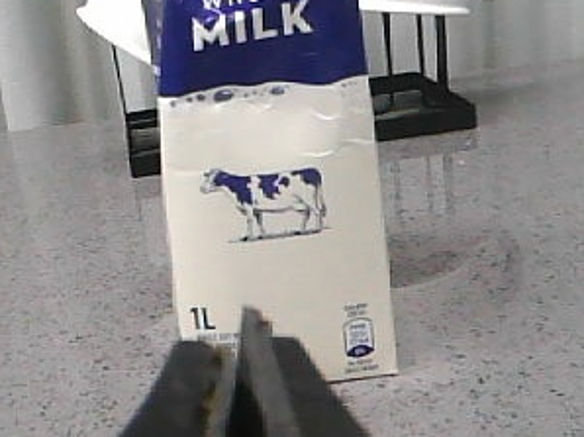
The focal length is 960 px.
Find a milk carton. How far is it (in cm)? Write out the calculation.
Position in the image: (261, 87)
Opposite edges: (158, 92), (364, 71)
Apparent size = sqrt((364 - 158)^2 + (92 - 71)^2) = 207 px
Physical size: about 6.5 cm
Depth = focal length * physical size / apparent size = 960 * 6.5 / 207 = 30.1 cm
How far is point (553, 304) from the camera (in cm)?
38.1
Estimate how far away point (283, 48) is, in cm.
29.6
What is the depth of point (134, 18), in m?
0.560
